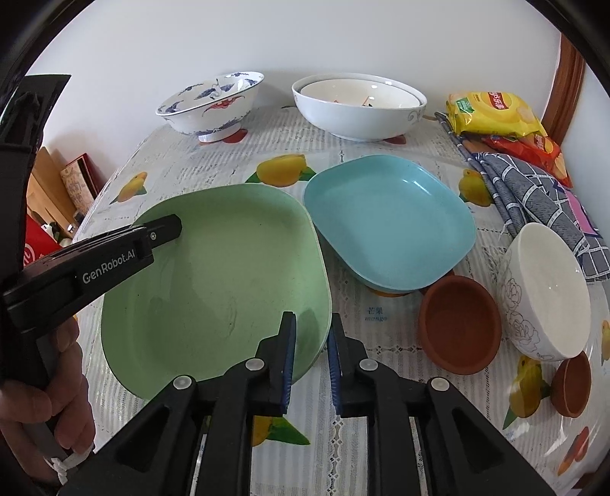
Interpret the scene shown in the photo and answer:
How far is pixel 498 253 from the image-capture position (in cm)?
19.1

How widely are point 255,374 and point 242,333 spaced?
7.6 centimetres

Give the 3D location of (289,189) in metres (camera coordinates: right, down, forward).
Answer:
(-0.022, -0.076, 0.243)

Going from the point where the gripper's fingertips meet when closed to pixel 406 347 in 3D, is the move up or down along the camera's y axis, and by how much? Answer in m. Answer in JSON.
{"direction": "down", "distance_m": 0.027}

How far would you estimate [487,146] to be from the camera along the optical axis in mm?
293

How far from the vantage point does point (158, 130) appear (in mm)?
389

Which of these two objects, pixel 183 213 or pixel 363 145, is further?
pixel 363 145

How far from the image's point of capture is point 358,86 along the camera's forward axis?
12.81 inches

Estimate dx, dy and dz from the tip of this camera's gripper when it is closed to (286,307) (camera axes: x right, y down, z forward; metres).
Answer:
(-0.015, -0.007, 0.015)

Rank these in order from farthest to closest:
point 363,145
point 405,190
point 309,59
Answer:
point 309,59 → point 363,145 → point 405,190

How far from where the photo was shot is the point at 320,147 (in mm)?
285

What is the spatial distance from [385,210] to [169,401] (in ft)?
0.72

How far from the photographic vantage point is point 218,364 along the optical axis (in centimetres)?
13.0

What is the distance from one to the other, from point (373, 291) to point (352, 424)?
0.334 ft

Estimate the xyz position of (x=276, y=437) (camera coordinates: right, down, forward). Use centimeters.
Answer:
(-2.2, 11.9, 12.5)

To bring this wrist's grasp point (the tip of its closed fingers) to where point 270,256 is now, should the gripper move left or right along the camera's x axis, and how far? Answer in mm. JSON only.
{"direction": "left", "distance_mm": 28}

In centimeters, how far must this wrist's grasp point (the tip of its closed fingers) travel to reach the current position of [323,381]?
4.9

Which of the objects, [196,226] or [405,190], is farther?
[405,190]

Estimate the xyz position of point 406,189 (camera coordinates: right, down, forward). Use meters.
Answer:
(0.103, -0.075, 0.227)

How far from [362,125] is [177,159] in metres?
0.28

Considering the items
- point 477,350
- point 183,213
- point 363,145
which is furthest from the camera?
point 363,145

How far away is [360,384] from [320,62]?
472 millimetres

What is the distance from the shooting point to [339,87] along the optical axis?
0.33 metres

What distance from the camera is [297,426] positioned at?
0.423 feet

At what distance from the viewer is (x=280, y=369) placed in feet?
0.25

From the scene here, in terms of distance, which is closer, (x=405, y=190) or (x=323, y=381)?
(x=323, y=381)

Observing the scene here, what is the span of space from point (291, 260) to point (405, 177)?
165mm
